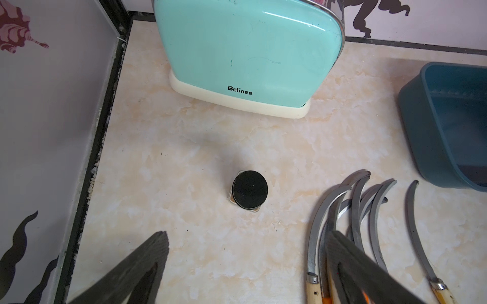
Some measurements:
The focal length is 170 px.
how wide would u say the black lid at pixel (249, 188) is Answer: Approx. 1.6in.
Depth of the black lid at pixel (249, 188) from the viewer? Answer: Approx. 7.8in.
